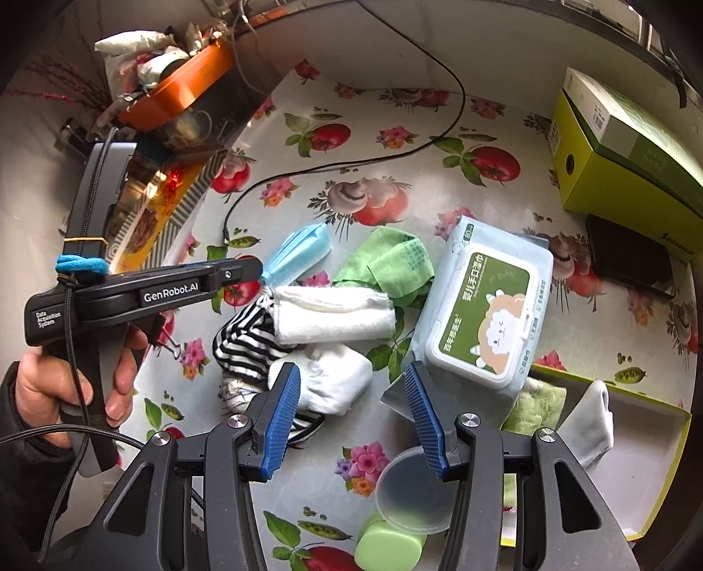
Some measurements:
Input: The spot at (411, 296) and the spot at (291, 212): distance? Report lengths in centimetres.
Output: about 18.9 centimeters
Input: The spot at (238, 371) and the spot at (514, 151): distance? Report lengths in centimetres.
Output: about 42.2 centimeters
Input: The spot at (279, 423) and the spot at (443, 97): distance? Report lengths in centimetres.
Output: about 48.0 centimeters
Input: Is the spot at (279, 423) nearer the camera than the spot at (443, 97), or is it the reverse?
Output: the spot at (279, 423)
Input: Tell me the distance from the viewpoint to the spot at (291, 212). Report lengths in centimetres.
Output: about 32.7 centimeters
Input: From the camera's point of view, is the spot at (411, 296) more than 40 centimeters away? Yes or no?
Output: no
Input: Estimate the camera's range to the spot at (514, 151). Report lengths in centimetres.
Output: about 27.6 centimeters
